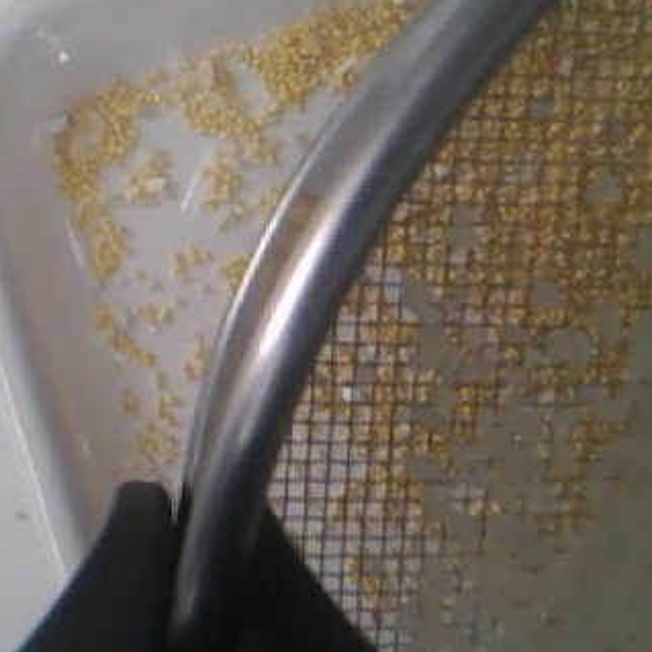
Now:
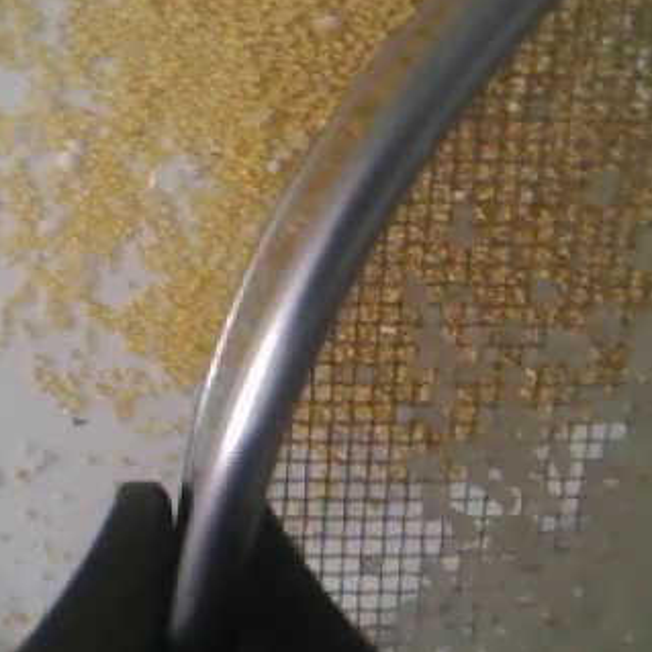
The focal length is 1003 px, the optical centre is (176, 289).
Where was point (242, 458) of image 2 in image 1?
moved
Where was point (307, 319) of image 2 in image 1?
moved
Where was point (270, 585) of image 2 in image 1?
on the gripper
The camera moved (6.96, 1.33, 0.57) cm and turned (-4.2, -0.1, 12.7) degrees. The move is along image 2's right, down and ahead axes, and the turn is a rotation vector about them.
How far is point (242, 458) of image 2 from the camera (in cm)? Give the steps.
In image 1: it moved, so can't triangulate
Depth: about 8.7 cm
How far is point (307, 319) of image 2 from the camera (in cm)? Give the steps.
In image 1: it moved, so can't triangulate
Depth: about 8.4 cm
